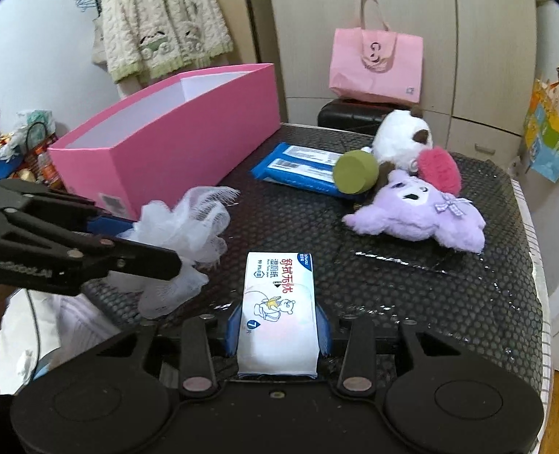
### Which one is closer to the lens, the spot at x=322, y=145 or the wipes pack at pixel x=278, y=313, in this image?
wipes pack at pixel x=278, y=313

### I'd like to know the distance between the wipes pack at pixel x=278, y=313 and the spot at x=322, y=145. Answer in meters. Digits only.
0.287

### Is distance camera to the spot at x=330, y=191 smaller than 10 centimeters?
No

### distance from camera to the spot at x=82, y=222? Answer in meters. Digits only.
0.153

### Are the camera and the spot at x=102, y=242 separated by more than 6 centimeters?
Yes

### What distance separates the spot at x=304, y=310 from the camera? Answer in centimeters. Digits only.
12.9

